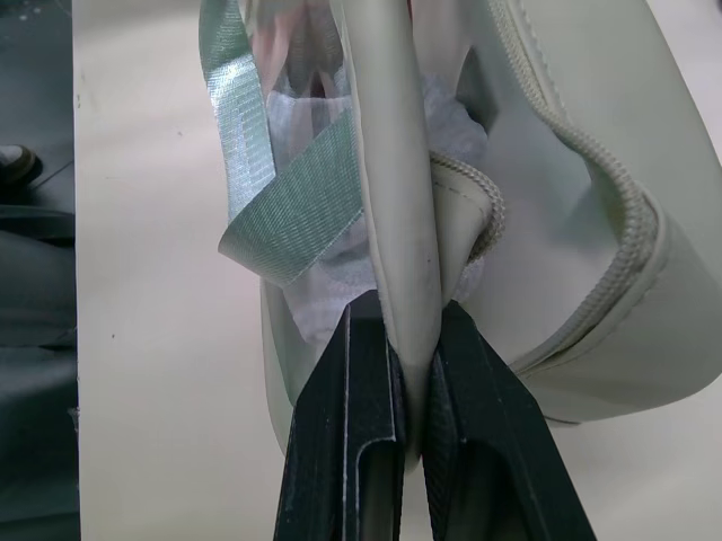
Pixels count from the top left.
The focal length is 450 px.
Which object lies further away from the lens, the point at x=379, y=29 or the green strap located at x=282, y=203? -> The green strap located at x=282, y=203
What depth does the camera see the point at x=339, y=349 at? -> About 7 centimeters
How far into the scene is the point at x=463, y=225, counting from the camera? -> About 8 centimeters
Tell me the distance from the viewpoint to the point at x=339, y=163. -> About 9 centimeters
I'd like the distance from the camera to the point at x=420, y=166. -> About 7 centimeters
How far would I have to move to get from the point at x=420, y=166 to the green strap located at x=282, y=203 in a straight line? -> About 5 centimeters
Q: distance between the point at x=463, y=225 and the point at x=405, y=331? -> About 2 centimeters
